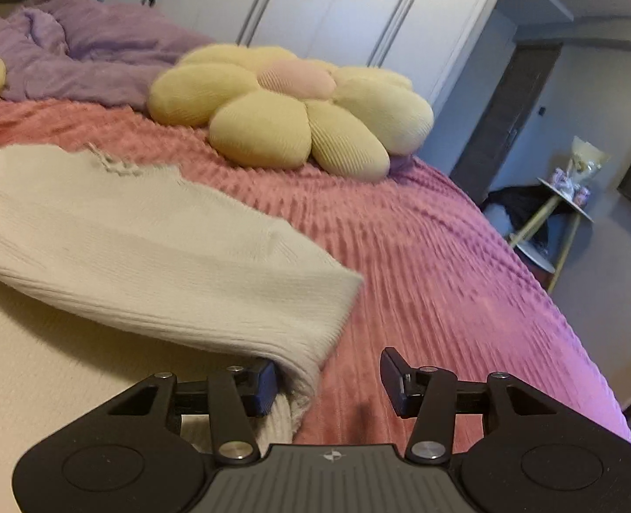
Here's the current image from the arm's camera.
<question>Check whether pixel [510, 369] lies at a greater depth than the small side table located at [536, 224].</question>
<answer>Nope.</answer>
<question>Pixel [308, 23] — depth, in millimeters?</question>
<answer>~1605 mm.</answer>
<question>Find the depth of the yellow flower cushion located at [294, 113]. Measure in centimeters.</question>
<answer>~48.2 cm.</answer>
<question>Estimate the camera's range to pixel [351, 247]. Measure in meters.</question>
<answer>~0.299 m.</answer>
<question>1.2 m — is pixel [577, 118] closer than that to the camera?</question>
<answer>Nope.</answer>
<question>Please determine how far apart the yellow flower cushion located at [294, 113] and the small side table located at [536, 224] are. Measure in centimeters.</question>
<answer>~177.5 cm.</answer>
